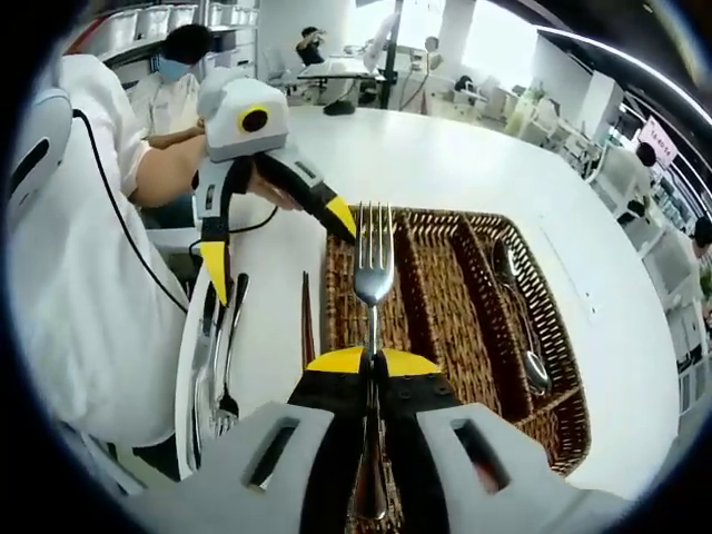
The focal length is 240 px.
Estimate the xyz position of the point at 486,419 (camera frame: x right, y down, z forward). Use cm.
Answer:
(3.7, 5.2, 5.2)

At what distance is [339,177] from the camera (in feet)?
1.302

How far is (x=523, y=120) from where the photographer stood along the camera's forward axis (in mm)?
2452

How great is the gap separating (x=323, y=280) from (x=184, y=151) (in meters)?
0.245

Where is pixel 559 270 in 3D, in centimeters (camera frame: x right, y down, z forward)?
(33.8, 3.5, 31.5)

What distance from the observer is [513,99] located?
2.668 m

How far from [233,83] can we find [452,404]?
0.820 ft

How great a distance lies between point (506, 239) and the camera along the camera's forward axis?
0.298 metres

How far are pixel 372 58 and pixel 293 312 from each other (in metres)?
0.896

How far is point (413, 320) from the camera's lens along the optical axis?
8.72 inches

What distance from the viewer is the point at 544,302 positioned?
223 mm

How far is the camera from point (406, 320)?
23.3cm

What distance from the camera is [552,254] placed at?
1.108 feet

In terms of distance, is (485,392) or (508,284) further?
(508,284)

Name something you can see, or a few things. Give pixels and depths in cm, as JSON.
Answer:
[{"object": "brown wicker tray", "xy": [445, 211], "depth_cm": 28.2}, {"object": "silver fork", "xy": [374, 267], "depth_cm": 15.1}]

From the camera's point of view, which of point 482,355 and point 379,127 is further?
point 379,127

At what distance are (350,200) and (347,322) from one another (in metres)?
0.197

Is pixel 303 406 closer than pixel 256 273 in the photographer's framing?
Yes
